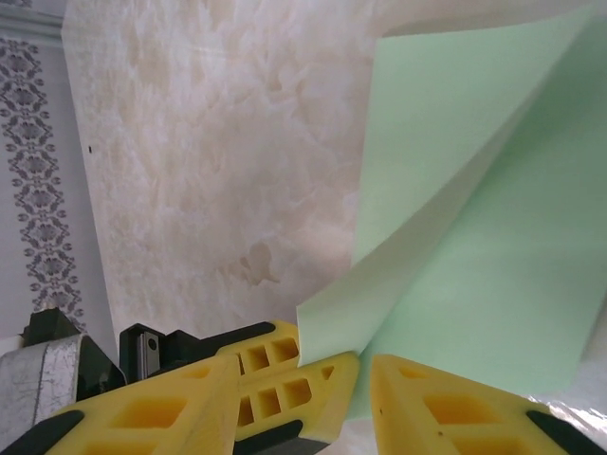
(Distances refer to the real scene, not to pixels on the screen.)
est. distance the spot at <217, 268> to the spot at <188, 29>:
17.5 centimeters.
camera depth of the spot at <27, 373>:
9.7 centimeters.
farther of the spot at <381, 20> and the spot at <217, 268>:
The spot at <217, 268>.
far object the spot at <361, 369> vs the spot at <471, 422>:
The spot at <361, 369>.
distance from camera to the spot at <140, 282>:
44.2 centimeters.
